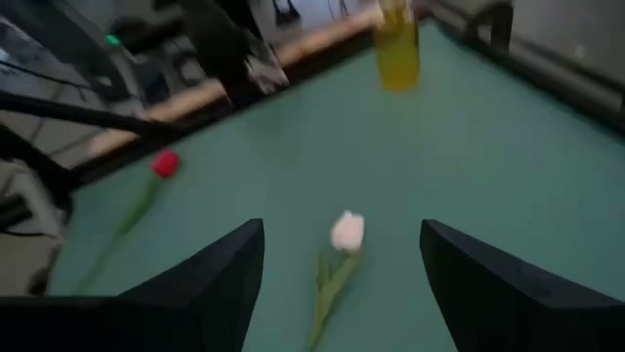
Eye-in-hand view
**How far is the point at [195, 302] from me, looking through this camera?**
0.058 m from the camera.

**Where along the depth axis is the point at [313, 275], counting from the camera?**
I'd estimate 0.341 m.

**Estimate depth: the point at [221, 22].**
0.469 m or so.

**Tell me the distance between the point at [195, 302] and the point at [239, 123].**
About 0.516 m.

**Camera-to-point at [470, 97] range?**
The point at [470, 97] sits about 0.431 m away.

